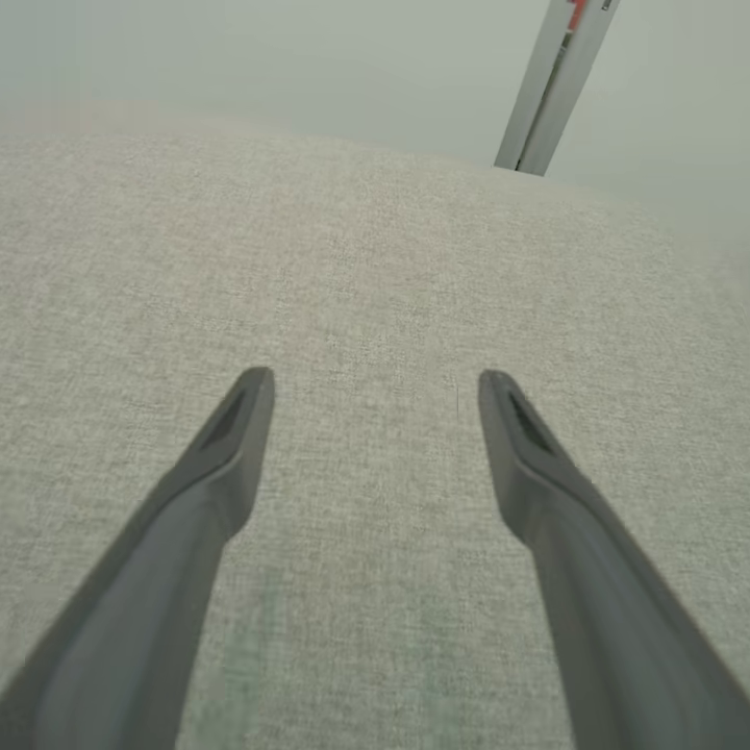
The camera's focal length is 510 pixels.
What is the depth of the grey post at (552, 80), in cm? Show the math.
True size ≈ 7.8 cm
Edge pixels: (526, 69), (581, 92)
Size in pixels = √((581 - 526)² + (92 - 69)²) = 60 px
Depth = focal length · true size / size in pixels = 510 · 7.8 / 60 = 66.3 cm
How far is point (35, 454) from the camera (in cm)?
15.9
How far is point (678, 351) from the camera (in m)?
0.24
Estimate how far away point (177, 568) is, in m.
0.07
